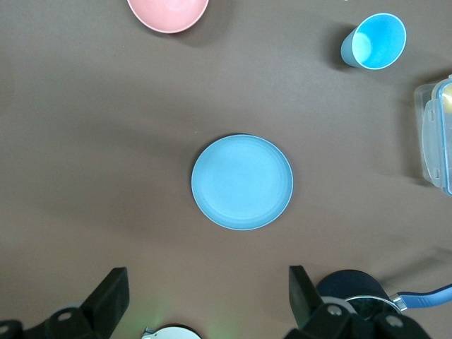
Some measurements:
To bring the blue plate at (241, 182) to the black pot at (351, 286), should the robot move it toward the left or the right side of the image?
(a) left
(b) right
(b)
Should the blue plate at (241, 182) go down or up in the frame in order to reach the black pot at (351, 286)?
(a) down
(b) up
(a)
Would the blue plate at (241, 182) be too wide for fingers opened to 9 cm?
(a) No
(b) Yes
(b)
